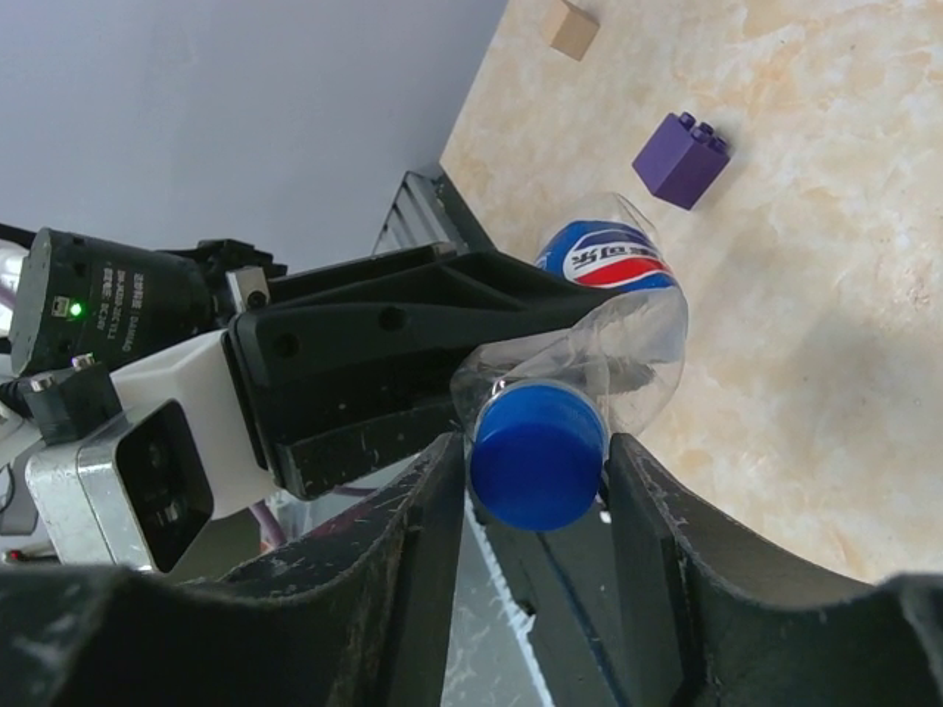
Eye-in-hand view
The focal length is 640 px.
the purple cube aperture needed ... 4.2 cm
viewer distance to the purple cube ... 35.2 cm
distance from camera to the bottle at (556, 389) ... 15.0 cm
